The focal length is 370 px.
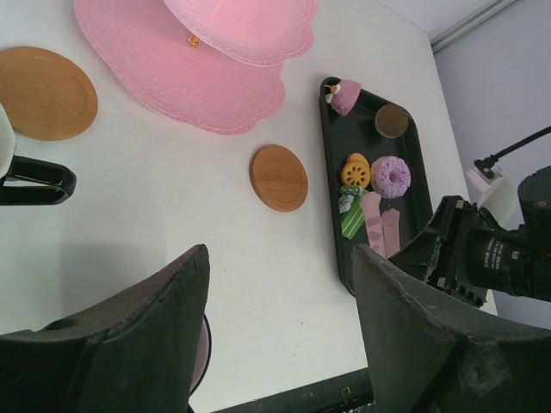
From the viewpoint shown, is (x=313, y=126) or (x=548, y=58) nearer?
(x=313, y=126)

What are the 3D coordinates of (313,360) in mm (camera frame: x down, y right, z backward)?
(183, 46, -436)

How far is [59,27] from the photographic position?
0.365 m

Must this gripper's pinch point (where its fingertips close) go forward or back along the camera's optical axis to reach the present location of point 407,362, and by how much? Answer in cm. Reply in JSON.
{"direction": "back", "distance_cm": 6.7}

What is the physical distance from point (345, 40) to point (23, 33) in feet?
1.654

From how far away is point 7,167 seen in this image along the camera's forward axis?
0.694ft

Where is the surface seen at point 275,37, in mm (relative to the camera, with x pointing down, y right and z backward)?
(-172, 0, -377)

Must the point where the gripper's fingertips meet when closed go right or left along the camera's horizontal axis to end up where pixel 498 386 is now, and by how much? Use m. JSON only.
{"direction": "right", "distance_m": 0.031}

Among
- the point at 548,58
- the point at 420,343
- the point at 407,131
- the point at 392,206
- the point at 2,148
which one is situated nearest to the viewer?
the point at 420,343

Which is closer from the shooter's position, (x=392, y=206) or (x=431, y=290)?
(x=431, y=290)

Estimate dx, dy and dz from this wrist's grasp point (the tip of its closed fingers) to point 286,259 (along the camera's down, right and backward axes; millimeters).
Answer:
(46, 11, -303)

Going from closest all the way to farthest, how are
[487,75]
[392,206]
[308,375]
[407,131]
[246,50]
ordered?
1. [246,50]
2. [308,375]
3. [392,206]
4. [407,131]
5. [487,75]

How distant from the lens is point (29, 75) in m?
0.333

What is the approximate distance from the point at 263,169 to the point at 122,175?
16.8 centimetres

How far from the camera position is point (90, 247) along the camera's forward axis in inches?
12.91

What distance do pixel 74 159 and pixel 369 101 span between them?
476 mm

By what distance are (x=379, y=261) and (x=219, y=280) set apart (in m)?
0.296

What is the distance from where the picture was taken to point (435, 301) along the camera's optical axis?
87 millimetres

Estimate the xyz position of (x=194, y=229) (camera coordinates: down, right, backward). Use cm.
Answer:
(2.4, -8.5, -39.1)

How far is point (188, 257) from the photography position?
12.6 centimetres

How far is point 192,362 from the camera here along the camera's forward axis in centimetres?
12.0

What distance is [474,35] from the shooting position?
85.7 cm

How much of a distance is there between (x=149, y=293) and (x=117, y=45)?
0.378 m

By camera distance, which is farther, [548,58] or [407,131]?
[548,58]

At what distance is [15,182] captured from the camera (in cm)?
24.7

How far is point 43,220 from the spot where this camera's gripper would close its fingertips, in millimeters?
256

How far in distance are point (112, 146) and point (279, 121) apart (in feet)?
0.749
